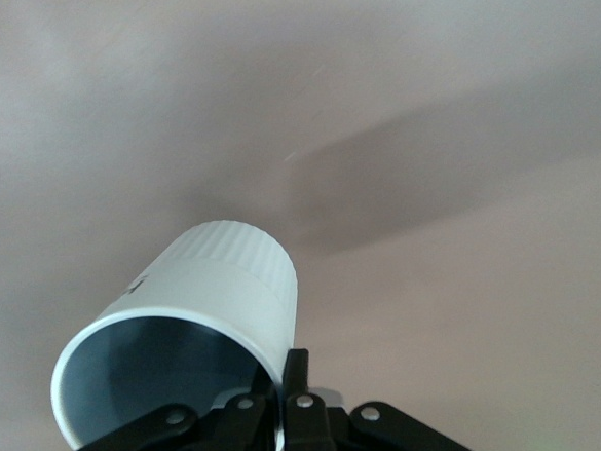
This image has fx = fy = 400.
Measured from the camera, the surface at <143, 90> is 27.3 centimeters away.
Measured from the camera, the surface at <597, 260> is 29.3 centimeters away.
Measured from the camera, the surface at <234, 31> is 24.6 centimeters away.
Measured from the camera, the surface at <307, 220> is 30.8 centimeters away.
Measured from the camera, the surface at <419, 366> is 37.3 centimeters away.
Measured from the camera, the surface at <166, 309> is 12.5 centimeters away.
